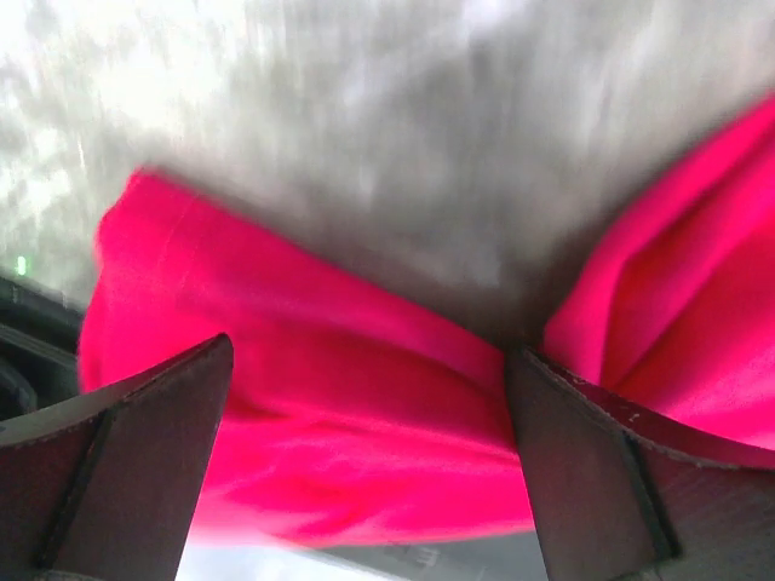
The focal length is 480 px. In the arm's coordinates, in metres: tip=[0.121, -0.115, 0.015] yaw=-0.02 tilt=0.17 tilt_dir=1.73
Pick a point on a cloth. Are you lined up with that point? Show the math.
Cloth: pixel (365, 432)
Going straight down, the gripper lands at: (367, 349)
Gap right in the picture ~ 0.000 m
Gap up in the picture ~ -0.019 m
Picture right, in the arm's axes = (cos(yaw), sin(yaw)) = (cos(-0.02), sin(-0.02)) = (1.000, -0.020)
Picture up, in the arm's axes = (-sin(yaw), cos(yaw)) = (0.020, 1.000)
Move = gap right * picture right + gap up * picture up = 0.000 * (1.000, -0.020) + (-0.019) * (0.020, 1.000) = (0.000, -0.019) m
Goal = tip + move = (0.121, -0.115) + (0.000, -0.019) = (0.121, -0.134) m
Length of the move = sqrt(0.000**2 + (-0.019)**2) = 0.019 m
Lined up (within 0.02 m)? 0.019 < 0.02, so yes
